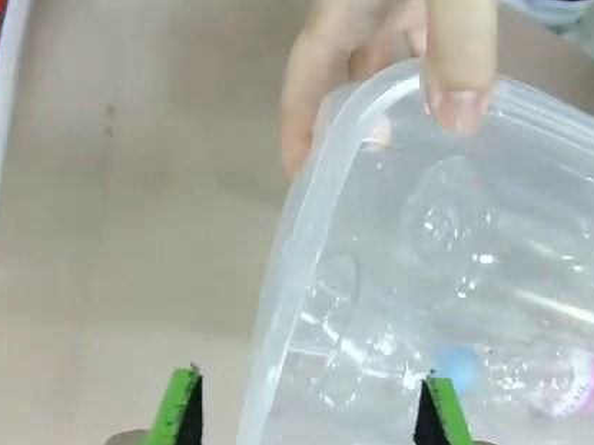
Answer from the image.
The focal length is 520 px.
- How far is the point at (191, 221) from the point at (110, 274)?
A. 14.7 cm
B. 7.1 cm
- B
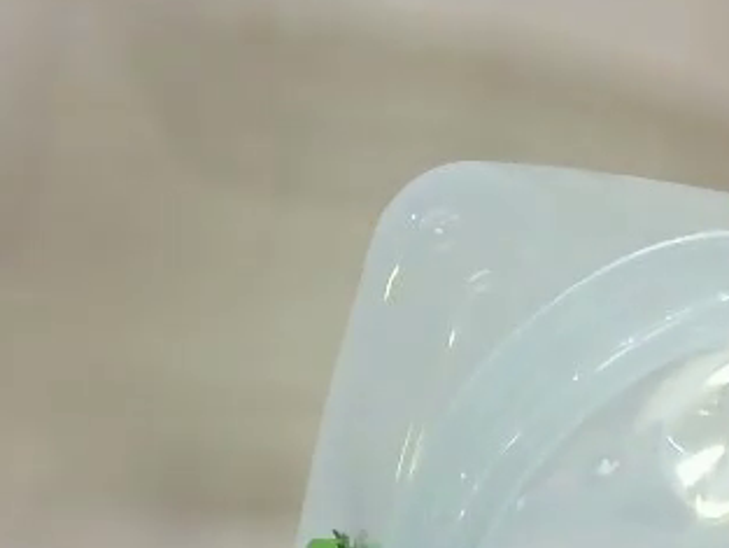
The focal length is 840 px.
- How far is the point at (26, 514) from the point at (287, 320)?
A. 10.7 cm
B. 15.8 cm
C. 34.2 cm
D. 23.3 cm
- B
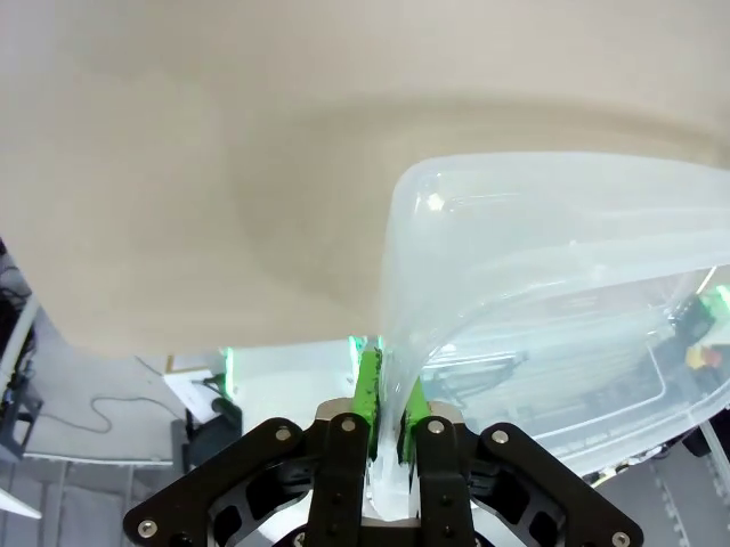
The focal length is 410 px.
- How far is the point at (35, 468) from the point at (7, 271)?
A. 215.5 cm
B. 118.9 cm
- A
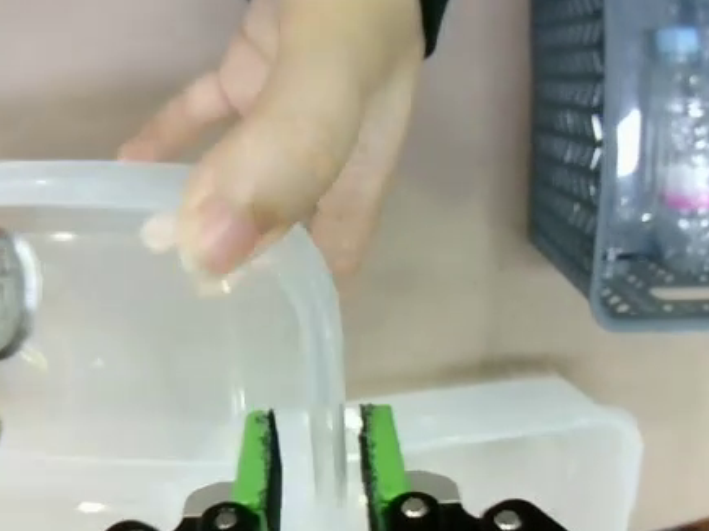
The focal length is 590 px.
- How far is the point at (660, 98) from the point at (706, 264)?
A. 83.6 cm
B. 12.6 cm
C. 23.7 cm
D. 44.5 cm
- B
